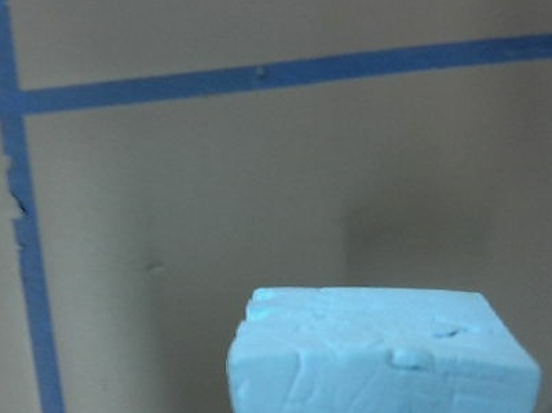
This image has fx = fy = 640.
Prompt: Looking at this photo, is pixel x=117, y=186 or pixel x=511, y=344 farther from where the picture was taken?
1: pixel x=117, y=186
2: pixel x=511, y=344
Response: 1

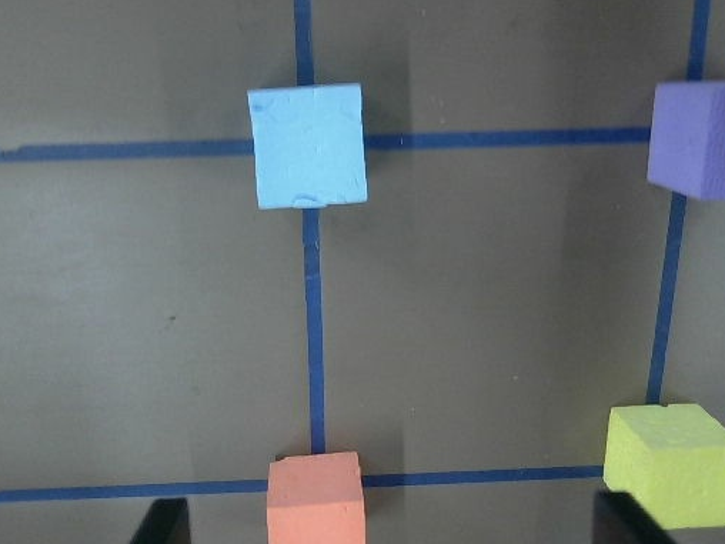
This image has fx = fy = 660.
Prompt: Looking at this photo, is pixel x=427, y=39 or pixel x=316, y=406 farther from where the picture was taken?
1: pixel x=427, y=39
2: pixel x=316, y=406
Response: 2

